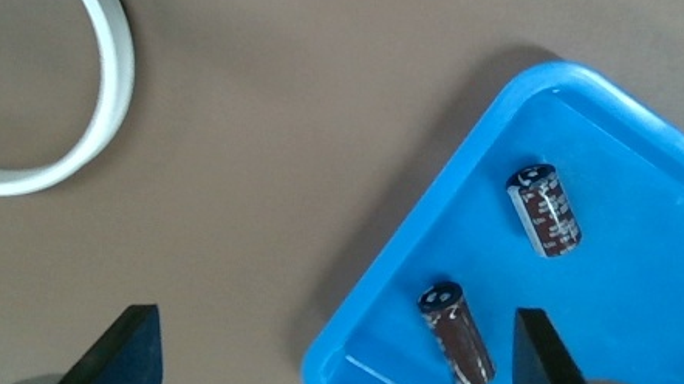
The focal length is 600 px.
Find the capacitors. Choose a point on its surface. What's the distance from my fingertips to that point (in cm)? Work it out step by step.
Where the fingertips would meet: at (337, 340), depth ≈ 16.4 cm
Capacitors: at (457, 333), depth ≈ 35.8 cm
Ahead = object depth − fingertip depth = 35.8 − 16.4 = 19.4 cm
Right of the fingertips ≈ 6.0 cm
Down from the fingertips ≈ 6.9 cm
Total distance = √(ahead² + right² + down²) = √(19.4² + 6.0² + 6.9²) = 21.4 cm
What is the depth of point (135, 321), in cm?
13.8
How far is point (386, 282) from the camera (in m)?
0.347
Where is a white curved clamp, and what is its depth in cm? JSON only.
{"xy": [116, 70], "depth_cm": 32.9}
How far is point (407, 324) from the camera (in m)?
0.388
